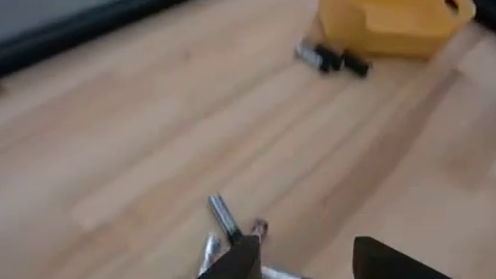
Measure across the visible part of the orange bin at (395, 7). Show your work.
Physical size: about 16.0 cm
Opposite edges: (318, 11), (474, 11)
Size in the image = 474 - 318 = 156 px
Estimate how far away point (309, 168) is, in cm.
31.9
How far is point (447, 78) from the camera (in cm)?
42.2
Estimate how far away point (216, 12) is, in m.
0.407
